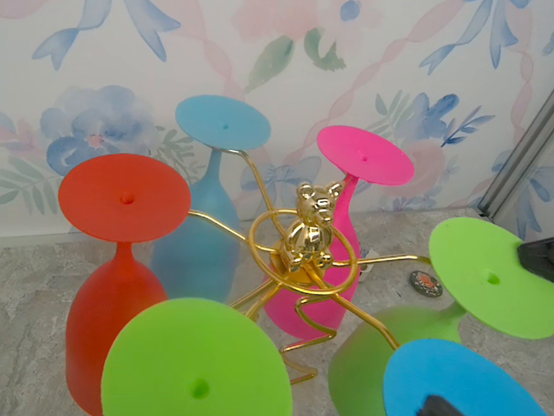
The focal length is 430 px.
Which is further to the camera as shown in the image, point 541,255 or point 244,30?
point 244,30

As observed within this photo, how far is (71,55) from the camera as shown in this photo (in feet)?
1.540

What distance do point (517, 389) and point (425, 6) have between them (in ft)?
1.808

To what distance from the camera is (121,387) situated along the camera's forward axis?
0.542 feet

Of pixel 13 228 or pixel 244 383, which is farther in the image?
pixel 13 228

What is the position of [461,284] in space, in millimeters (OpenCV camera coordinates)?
(101, 39, 271)

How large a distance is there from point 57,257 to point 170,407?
47.2 cm

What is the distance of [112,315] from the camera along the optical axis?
0.271 meters

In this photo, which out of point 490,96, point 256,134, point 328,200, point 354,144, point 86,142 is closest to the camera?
point 328,200

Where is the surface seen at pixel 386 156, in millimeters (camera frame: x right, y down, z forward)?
(81, -38, 352)

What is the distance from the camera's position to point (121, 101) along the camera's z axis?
53.1 cm

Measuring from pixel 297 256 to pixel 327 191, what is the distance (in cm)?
3.9

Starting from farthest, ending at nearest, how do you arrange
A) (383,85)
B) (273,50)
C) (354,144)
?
(383,85) → (273,50) → (354,144)

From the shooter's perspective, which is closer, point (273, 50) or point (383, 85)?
point (273, 50)

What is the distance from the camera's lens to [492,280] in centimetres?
28.5

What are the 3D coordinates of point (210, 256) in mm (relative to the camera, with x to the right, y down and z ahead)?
(-61, 40, 384)

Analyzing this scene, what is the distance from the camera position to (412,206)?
0.920m

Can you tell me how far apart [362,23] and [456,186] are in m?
0.446

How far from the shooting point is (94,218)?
0.735 ft

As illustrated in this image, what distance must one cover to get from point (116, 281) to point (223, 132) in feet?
0.415

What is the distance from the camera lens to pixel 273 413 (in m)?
0.177

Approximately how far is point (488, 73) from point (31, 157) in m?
0.729

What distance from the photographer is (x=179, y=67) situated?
538 millimetres
